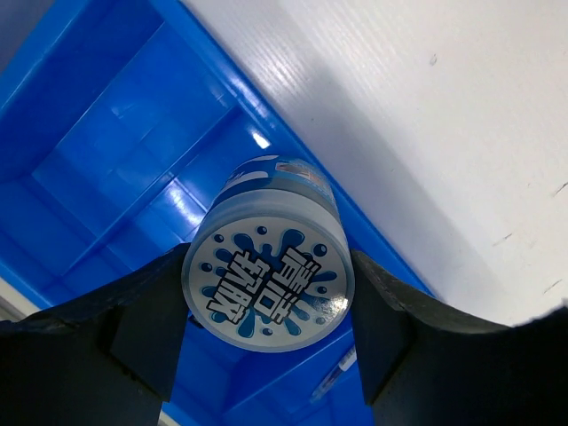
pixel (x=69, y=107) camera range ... 24.0 cm
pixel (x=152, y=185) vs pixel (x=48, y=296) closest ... Pixel (x=48, y=296)
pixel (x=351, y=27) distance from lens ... 24.1 cm
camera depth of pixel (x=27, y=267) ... 23.0 cm
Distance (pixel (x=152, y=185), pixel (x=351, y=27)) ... 19.1 cm
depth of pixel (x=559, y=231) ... 27.8 cm
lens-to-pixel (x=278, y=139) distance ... 19.1 cm
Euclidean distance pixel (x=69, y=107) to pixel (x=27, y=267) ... 11.2 cm
